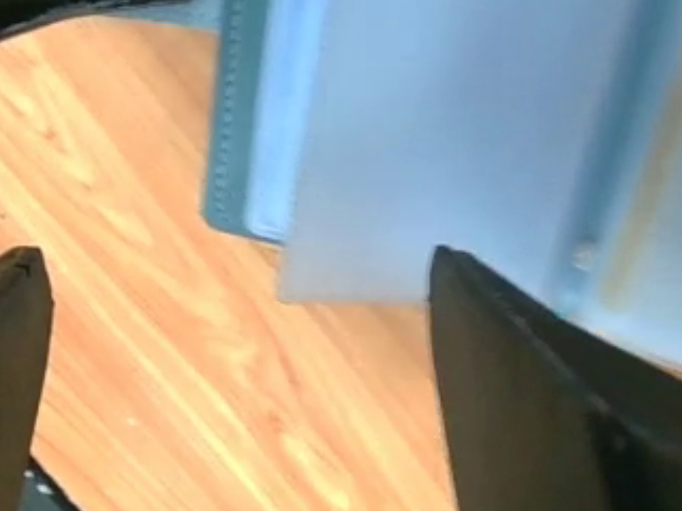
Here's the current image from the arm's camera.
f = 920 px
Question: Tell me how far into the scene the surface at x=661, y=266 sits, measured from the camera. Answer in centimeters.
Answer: 17.0 cm

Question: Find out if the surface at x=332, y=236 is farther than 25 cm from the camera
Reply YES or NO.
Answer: NO

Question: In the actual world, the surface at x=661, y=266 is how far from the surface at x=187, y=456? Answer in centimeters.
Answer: 12.9 cm

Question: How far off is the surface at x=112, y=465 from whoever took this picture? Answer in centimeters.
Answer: 25.0 cm

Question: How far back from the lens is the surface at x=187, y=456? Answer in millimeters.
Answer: 240 mm

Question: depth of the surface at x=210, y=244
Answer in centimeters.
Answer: 21.0 cm

